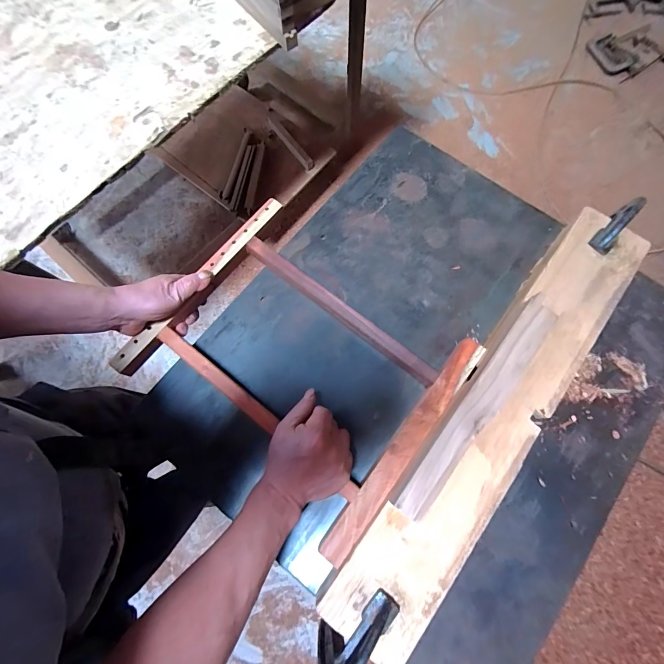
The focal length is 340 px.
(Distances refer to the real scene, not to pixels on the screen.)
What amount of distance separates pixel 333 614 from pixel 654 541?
137.6 centimetres

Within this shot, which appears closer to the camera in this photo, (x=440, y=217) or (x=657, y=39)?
(x=440, y=217)

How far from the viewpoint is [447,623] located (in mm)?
399

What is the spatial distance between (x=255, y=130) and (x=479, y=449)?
140.6 centimetres

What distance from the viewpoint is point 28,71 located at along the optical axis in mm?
721

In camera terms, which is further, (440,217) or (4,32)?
(4,32)

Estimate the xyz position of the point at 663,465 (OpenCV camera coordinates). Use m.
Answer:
(1.166, 0.468, 1.210)

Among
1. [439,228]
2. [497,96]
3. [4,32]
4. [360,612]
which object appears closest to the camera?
[360,612]

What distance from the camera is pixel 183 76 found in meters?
0.727

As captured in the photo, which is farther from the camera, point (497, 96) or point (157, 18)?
point (497, 96)

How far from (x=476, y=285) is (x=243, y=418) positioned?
395 millimetres

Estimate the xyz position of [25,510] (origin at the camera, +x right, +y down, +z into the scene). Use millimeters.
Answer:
(-226, 131, 253)

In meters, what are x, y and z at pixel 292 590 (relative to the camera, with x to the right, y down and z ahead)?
(-0.124, 0.818, 1.090)

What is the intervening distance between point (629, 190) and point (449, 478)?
1.894 metres

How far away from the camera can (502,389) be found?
403mm

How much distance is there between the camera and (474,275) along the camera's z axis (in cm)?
53.1

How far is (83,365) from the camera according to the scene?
4.293ft

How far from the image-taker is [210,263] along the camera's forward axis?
1.620 ft

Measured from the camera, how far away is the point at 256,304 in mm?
516

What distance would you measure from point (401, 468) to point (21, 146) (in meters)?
0.900

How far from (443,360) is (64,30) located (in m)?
1.065

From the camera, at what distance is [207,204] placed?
57.89 inches

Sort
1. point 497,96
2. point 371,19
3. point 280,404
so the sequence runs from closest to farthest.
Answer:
point 280,404 → point 497,96 → point 371,19
